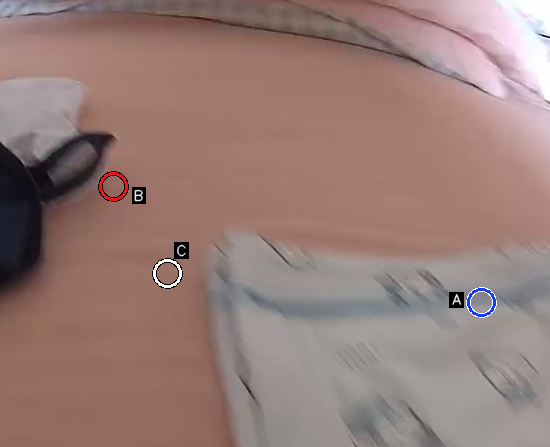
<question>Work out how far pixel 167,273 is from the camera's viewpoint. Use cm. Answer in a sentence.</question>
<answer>That's 22.9 centimetres.</answer>
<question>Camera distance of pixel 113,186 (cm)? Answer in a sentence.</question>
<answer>Its depth is about 27.8 centimetres.</answer>
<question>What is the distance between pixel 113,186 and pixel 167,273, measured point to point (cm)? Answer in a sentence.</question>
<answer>I get 8.5 centimetres.</answer>
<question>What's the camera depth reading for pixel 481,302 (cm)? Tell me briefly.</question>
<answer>25.2 centimetres.</answer>
